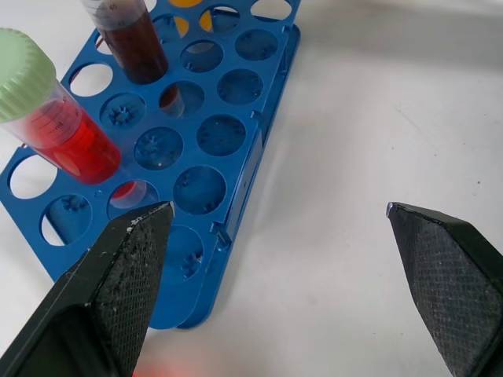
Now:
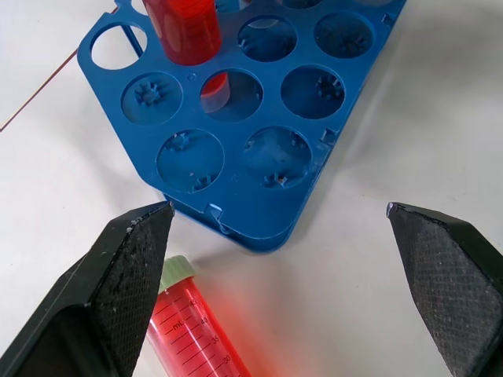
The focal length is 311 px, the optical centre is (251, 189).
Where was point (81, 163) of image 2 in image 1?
[19, 275]
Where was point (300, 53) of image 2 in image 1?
[187, 157]
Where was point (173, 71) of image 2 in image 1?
[81, 191]
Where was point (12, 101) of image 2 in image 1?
out of view
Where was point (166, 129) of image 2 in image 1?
[81, 244]
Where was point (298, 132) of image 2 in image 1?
[190, 228]
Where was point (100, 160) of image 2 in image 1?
[37, 268]
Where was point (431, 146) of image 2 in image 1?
[324, 202]
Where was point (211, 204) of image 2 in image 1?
hidden
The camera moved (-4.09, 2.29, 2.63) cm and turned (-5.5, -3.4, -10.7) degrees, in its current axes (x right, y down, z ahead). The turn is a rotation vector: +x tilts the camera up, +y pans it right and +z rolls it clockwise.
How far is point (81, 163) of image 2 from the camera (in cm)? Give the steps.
Same point in image 1: (19, 275)
Lens distortion: small
Corrected for the turn = (19, 275) rotated by (5.5, 3.4, 10.7) degrees = (41, 201)
Shift in x = 41 - 81 = -40 px
Pixels from centre = 41 - 251 = -210 px
Depth = (focal length * move right - pixels from centre * move ahead) / shift = (311 * (-4.09) - (-210) * 2.63) / (-40) = (-1271.99 - (-552.3)) / (-40) = -719.69 / (-40) = 18.0 cm
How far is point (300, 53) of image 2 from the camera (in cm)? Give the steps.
Same point in image 1: (187, 157)
Lens distortion: small
Corrected for the turn = (187, 157) rotated by (5.5, 3.4, 10.7) degrees = (215, 117)
Shift in x = 215 - 300 = -85 px
Pixels from centre = 215 - 251 = -36 px
Depth = (focal length * move right - pixels from centre * move ahead) / shift = (311 * (-4.09) - (-36) * 2.63) / (-85) = (-1271.99 - (-94.68)) / (-85) = -1177.31 / (-85) = 13.9 cm
